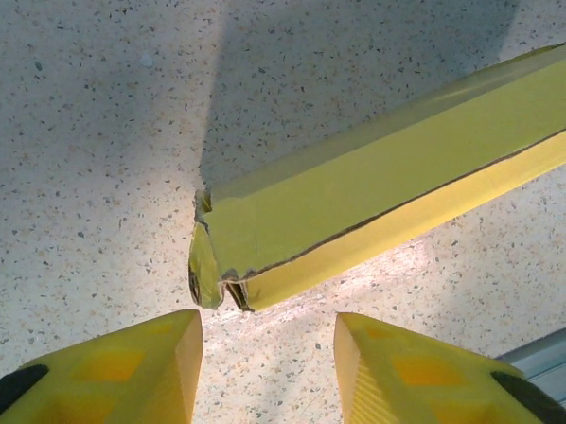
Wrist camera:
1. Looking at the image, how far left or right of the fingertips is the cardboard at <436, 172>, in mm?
56 mm right.
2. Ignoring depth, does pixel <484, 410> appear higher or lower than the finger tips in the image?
Lower.
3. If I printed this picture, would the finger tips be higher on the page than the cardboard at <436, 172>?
No.
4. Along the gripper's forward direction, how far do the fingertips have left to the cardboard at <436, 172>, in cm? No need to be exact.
5 cm.
